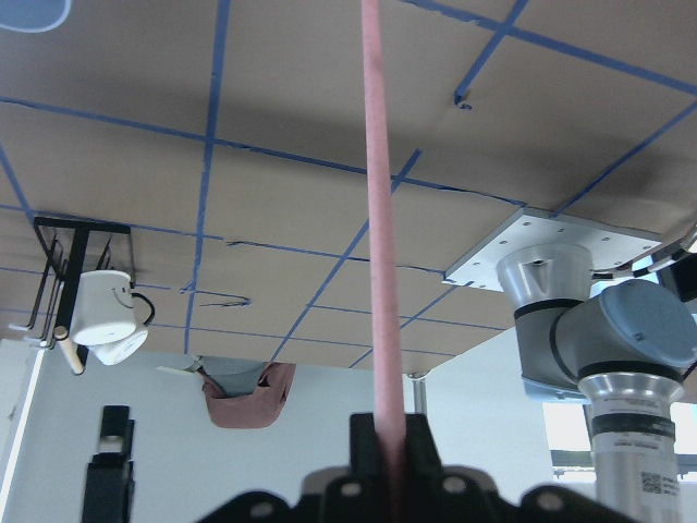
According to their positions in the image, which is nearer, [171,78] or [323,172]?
[171,78]

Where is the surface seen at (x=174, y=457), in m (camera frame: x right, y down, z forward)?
(-0.834, 0.921, 2.328)

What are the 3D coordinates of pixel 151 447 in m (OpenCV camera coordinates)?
(-0.939, 0.875, 2.323)

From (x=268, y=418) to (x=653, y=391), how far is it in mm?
1867

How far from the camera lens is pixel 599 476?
551 millimetres

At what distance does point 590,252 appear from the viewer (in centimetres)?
81.4

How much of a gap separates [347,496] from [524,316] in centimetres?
71.7

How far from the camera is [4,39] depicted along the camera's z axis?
0.46m

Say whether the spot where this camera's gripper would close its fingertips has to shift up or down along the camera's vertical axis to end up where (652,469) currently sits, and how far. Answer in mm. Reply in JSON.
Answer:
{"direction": "down", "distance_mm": 159}

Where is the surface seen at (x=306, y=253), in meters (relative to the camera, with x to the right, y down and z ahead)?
(-0.082, -0.008, 0.849)

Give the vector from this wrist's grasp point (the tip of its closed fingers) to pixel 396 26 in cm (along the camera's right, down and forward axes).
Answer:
(2.7, -26.7, 28.9)

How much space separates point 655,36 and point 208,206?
562mm

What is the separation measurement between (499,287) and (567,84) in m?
0.49

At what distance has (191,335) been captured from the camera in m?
1.24

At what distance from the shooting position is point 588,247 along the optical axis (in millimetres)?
801

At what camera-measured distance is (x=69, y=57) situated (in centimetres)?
47.6

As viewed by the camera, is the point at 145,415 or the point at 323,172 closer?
the point at 323,172

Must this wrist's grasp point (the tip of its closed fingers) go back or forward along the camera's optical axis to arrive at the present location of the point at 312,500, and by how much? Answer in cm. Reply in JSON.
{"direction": "back", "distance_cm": 4.4}

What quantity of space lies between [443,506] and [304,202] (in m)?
0.62

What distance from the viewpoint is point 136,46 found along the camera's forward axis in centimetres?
46.6

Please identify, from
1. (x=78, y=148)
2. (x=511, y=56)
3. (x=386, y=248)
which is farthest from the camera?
(x=78, y=148)

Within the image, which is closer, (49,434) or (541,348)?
(541,348)

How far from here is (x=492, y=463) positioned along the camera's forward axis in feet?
8.86

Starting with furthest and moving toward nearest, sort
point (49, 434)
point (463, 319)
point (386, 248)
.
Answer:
1. point (49, 434)
2. point (463, 319)
3. point (386, 248)

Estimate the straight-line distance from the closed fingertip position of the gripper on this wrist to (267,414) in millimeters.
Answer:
2155

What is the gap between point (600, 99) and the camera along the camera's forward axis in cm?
52.9

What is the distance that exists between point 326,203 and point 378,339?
1.864 feet
